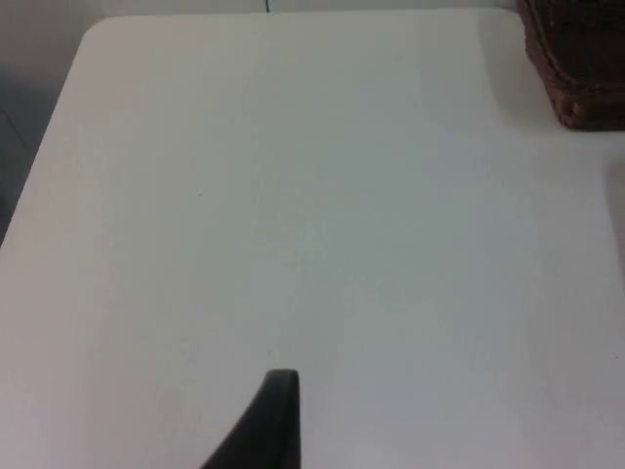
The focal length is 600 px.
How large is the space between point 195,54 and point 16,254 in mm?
291

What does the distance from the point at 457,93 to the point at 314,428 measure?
0.37 m

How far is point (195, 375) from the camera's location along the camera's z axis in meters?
0.45

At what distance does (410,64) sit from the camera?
0.64 meters

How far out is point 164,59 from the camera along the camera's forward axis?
66.3 centimetres

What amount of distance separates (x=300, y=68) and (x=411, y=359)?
34.7 cm

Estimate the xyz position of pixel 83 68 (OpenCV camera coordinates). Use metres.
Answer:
(-0.254, -0.192, 0.659)

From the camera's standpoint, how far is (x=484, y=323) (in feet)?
1.53

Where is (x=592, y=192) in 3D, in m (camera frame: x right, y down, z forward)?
(0.243, -0.046, 0.533)

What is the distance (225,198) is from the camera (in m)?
0.55

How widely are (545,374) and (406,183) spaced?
0.671ft

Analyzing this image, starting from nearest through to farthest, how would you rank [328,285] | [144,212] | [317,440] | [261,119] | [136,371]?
[317,440] < [136,371] < [328,285] < [144,212] < [261,119]

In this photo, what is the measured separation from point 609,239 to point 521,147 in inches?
4.72

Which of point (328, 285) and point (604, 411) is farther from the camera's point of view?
point (328, 285)

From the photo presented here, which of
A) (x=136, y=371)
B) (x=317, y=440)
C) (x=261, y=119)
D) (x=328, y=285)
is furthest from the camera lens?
(x=261, y=119)

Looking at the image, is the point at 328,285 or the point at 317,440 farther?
the point at 328,285

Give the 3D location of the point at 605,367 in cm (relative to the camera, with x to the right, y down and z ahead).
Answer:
(21.2, 9.0, 44.3)

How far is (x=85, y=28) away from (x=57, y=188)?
26.8 centimetres

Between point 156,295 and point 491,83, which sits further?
point 491,83

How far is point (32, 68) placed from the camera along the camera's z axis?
78.1cm

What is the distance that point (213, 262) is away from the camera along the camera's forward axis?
1.670 feet

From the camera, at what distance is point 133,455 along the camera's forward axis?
42.0cm

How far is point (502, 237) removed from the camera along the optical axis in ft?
1.68
